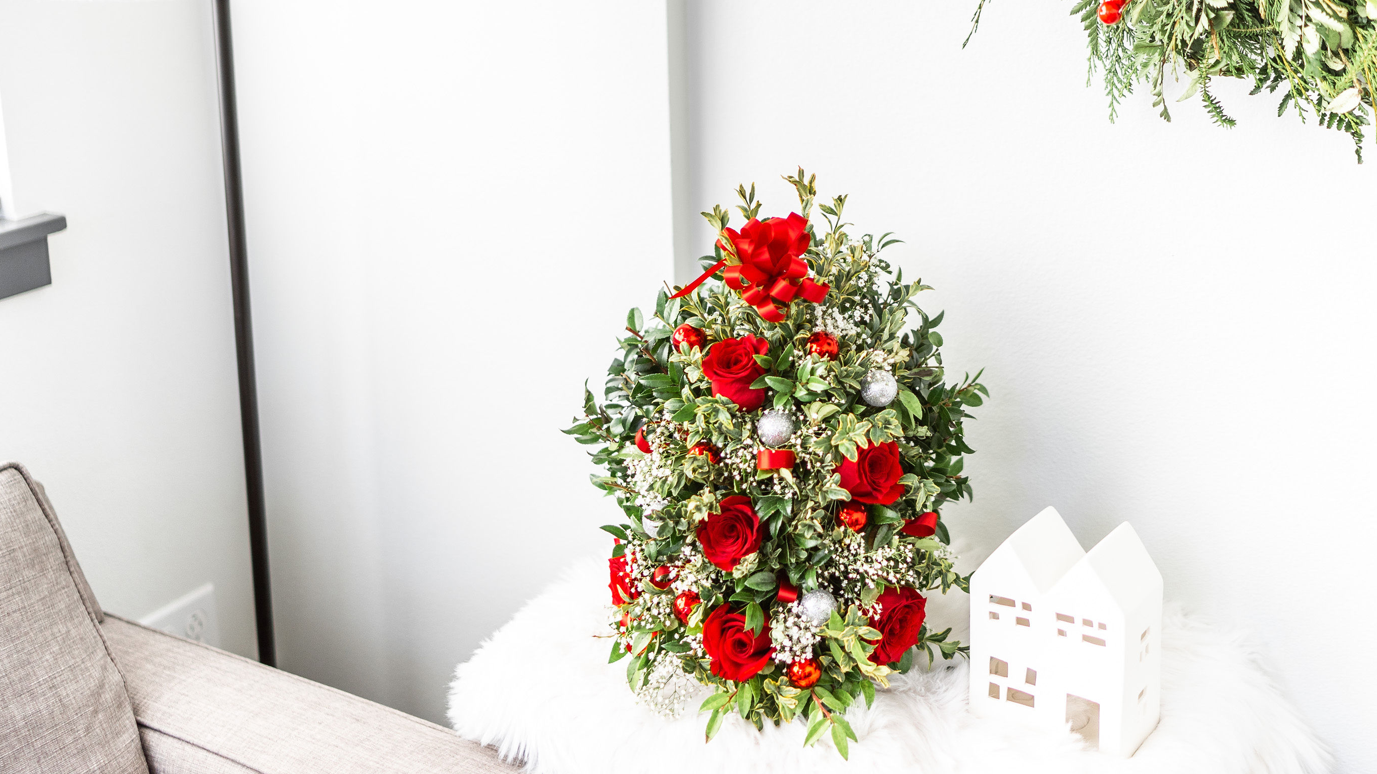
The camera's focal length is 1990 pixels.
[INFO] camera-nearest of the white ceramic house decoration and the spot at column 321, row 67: the white ceramic house decoration
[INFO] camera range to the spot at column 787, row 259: 1.39 m
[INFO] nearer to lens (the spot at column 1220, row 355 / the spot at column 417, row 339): the spot at column 1220, row 355
